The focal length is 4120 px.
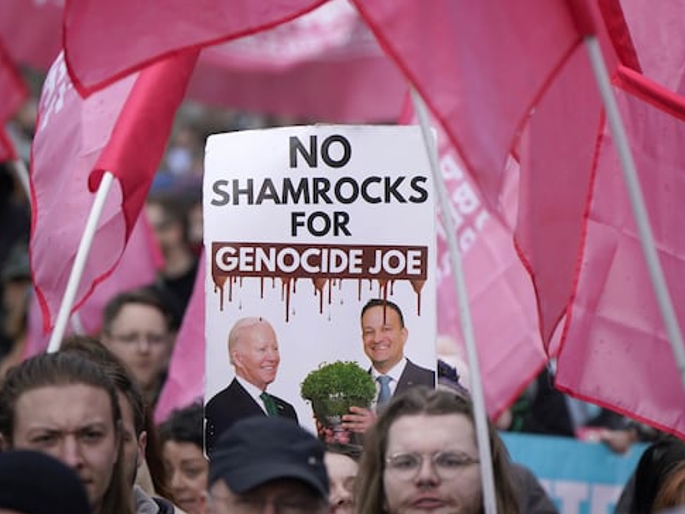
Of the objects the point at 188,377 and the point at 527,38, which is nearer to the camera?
the point at 527,38

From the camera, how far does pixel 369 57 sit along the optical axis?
2412cm

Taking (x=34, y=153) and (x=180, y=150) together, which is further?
(x=180, y=150)

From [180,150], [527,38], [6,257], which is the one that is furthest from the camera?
[180,150]

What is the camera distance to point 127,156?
13.7m

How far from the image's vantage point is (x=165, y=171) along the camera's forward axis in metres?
32.8

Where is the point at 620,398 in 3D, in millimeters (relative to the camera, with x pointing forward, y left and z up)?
(12850, -869, -444)

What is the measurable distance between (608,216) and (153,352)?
17.9ft

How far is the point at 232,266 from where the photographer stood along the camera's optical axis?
1317cm

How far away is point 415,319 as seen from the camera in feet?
42.5

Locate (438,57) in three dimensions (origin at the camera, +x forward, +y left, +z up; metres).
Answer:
(9.82, -0.23, 0.48)

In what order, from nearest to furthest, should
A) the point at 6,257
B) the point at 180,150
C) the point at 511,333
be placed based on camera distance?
the point at 511,333 → the point at 6,257 → the point at 180,150

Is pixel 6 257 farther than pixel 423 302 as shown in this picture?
Yes

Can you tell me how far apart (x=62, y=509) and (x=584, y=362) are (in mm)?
4729

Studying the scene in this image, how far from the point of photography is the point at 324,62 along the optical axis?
2482 cm

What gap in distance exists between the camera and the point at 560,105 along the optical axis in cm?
1217

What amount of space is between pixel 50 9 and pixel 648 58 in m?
9.05

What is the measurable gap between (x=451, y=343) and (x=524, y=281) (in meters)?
0.50

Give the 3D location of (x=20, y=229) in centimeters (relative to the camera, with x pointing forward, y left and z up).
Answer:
(2375, 186, 16)

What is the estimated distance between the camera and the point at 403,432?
1131 cm

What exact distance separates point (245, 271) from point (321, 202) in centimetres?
34

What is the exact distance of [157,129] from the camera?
45.6 ft

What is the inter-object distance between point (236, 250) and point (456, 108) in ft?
11.7
